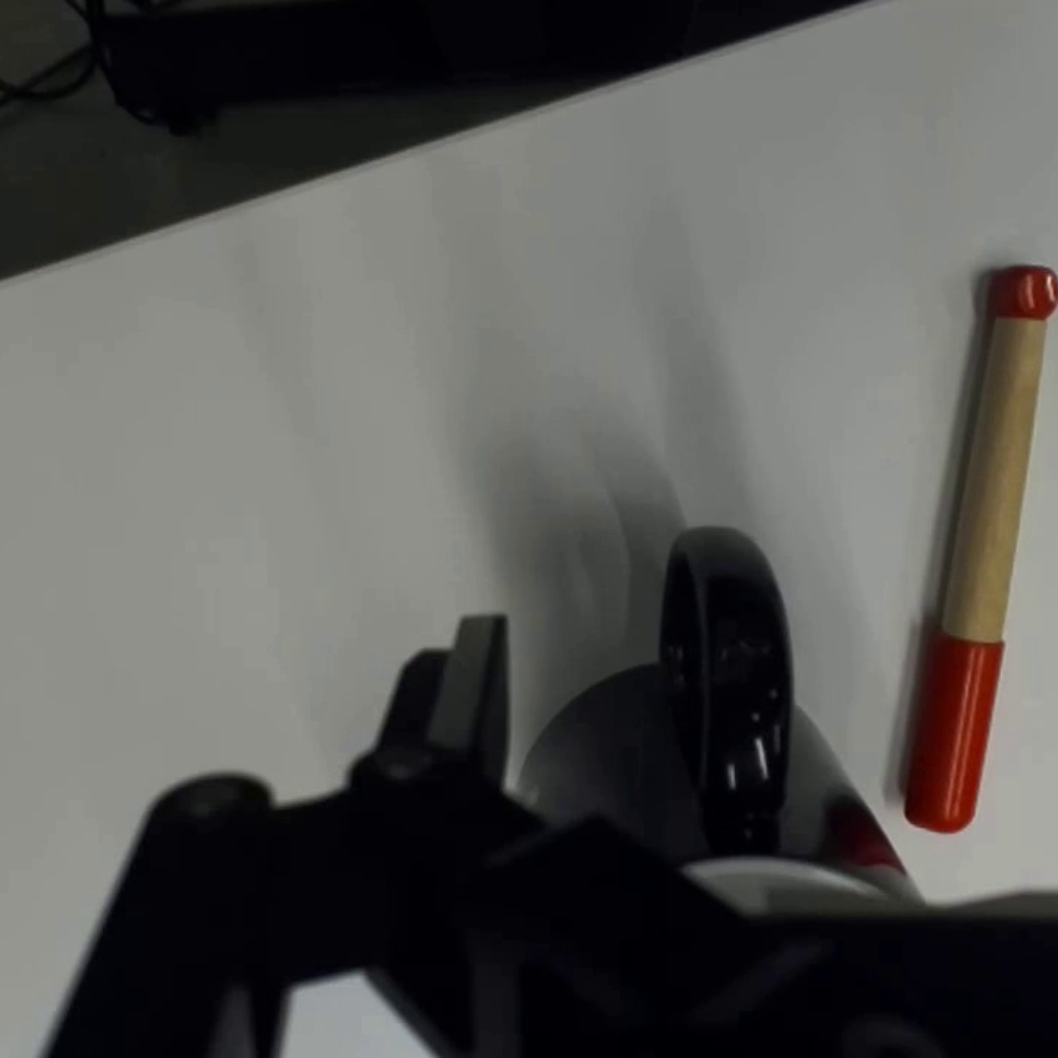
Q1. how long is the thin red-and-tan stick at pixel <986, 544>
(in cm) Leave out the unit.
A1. 14.0

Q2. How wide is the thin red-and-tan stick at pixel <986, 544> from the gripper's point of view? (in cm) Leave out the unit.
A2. 1.7

